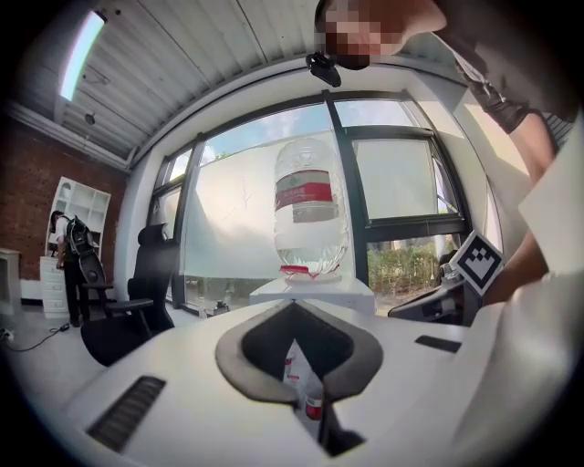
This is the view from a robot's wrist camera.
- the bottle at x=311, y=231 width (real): 211 mm
